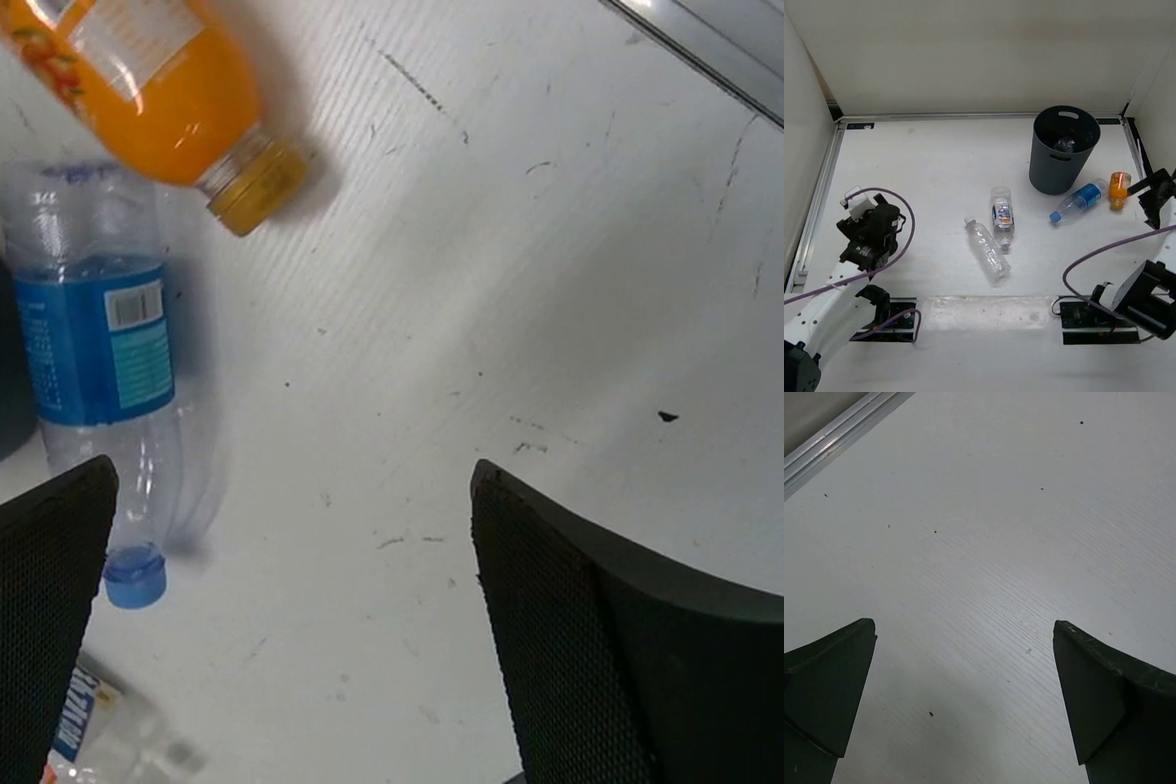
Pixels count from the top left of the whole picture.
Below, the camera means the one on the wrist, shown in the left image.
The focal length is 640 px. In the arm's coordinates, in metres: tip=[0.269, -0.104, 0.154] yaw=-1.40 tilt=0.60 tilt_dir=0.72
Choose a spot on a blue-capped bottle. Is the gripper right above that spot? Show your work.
Blue-capped bottle: pixel (105, 376)
Where the gripper would land: (419, 319)
Error right in the image ~ -0.121 m
Error up in the image ~ -0.022 m
Image right, in the arm's axes = (cos(yaw), sin(yaw)) = (cos(-1.40), sin(-1.40)) = (0.170, -0.985)
Image up, in the arm's axes = (-sin(yaw), cos(yaw)) = (0.985, 0.170)
Move = error right * image right + error up * image up = -0.121 * (0.170, -0.985) + (-0.022) * (0.985, 0.170) = (-0.042, 0.115) m
Goal = tip + move = (0.269, -0.104) + (-0.042, 0.115) = (0.227, 0.011) m
Distance to move = sqrt((-0.042)**2 + 0.115**2) = 0.122 m
Lined up (within 0.02 m)? 0.122 >= 0.02, so no
